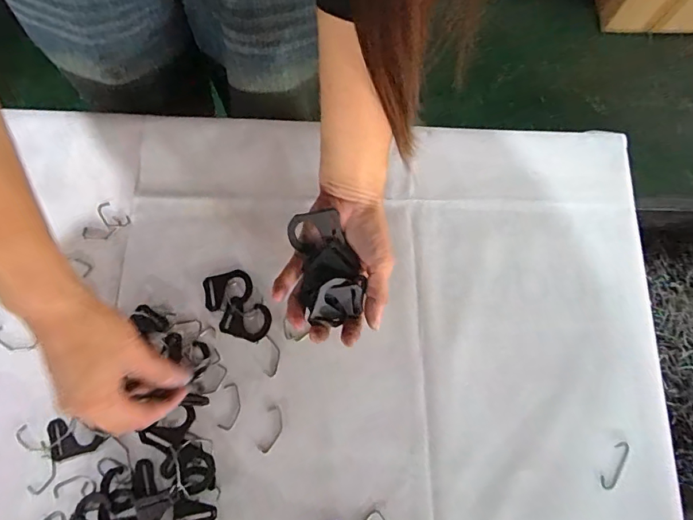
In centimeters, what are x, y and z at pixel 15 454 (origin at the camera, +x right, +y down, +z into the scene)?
(-27.9, 16.4, 38.2)

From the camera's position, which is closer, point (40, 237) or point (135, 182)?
point (40, 237)

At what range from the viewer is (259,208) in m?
0.443

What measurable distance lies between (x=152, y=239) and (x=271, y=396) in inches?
7.44

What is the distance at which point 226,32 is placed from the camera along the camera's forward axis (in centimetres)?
41.4

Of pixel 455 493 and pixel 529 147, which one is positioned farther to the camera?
pixel 529 147

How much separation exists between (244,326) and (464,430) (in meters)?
0.218

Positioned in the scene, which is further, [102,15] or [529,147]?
[529,147]

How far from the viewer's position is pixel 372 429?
1.304ft

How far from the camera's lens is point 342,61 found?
310mm

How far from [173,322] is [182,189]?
0.133m

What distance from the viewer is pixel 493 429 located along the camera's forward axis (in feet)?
1.308

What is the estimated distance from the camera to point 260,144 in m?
0.462

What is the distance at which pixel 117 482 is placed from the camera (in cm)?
38.0

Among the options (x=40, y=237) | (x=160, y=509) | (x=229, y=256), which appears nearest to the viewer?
(x=40, y=237)

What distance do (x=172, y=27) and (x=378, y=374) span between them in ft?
1.335

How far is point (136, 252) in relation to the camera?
0.432 metres

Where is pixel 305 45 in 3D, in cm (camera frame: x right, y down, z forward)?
(-4.1, -21.3, 45.1)

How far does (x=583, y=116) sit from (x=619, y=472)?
3.619 ft

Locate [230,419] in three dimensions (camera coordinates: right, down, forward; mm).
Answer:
(-101, 140, 395)

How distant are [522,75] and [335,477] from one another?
4.200ft

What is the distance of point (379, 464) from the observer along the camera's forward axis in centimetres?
38.9

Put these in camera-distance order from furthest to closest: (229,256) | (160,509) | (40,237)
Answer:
(229,256), (160,509), (40,237)
